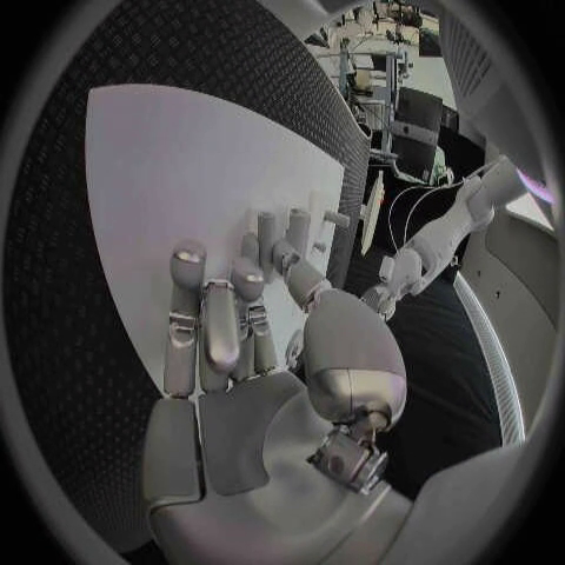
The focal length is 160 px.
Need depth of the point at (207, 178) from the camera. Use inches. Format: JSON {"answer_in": 3.6}
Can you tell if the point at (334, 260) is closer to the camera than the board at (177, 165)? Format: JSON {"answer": false}
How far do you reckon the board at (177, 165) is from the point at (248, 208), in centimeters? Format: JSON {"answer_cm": 6.6}
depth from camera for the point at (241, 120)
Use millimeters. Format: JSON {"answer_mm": 94}
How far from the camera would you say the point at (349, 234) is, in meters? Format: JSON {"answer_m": 0.499}
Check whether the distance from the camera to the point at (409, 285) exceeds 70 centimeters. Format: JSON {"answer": false}
